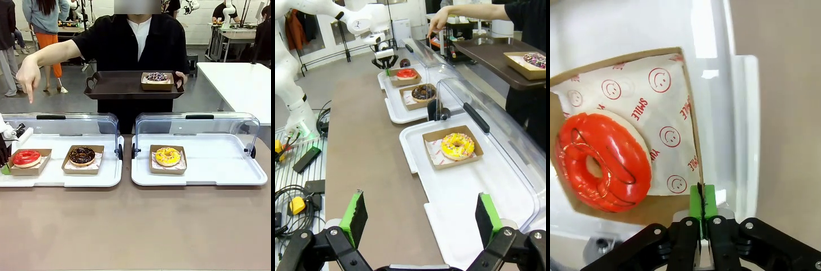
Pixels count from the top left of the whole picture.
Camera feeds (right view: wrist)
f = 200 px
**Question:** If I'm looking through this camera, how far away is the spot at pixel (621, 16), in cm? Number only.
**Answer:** 14.0

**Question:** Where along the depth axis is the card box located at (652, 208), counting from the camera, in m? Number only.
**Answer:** 0.183

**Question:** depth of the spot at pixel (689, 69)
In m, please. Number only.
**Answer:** 0.153

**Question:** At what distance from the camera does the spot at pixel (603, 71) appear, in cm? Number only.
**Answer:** 15.6

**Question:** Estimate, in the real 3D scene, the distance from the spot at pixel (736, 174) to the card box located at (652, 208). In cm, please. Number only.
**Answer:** 8.4

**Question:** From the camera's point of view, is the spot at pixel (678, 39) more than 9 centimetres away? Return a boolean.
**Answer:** True

